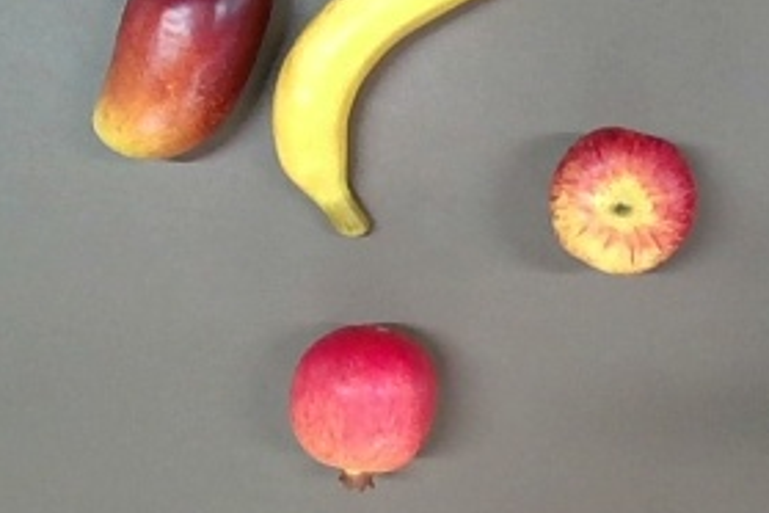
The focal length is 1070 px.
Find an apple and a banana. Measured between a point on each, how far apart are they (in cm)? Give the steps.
Apple: at (621, 199), depth ≈ 52.0 cm
Banana: at (367, 53), depth ≈ 54.1 cm
Difference in the image plane ≈ 14.8 cm
Depth difference = 54.1 − 52.0 = 2.1 cm
Total distance = √(difference in the image plane² + depth difference²) = √(14.8² + 2.1²) = 14.9 cm
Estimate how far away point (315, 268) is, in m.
0.596
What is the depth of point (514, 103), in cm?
57.6
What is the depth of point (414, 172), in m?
0.584
